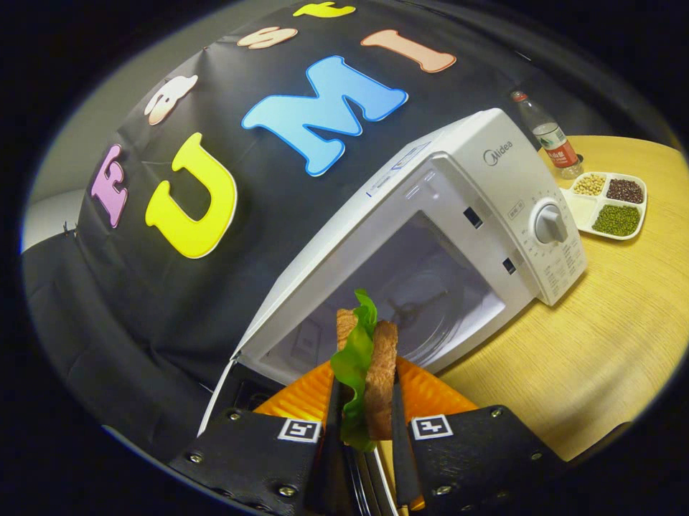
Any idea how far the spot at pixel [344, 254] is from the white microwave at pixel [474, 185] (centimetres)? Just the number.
12.2
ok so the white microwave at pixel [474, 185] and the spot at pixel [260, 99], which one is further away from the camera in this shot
spot at pixel [260, 99]
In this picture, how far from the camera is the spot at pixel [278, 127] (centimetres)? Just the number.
44.9
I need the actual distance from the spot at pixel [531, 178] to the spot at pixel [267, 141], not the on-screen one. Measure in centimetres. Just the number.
52.8
